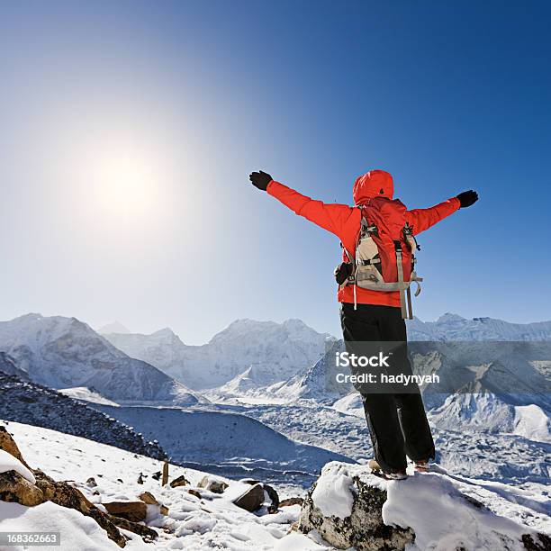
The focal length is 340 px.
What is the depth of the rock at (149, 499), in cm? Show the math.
Endpoints: (140, 493), (158, 504)
Real size ~ 36.8 cm
Size in pixels = sqrt((158 - 140)**2 + (504 - 493)**2) = 21 px
Depth = focal length * real size / size in pixels = 340 * 36.8 / 21 = 595.8 cm
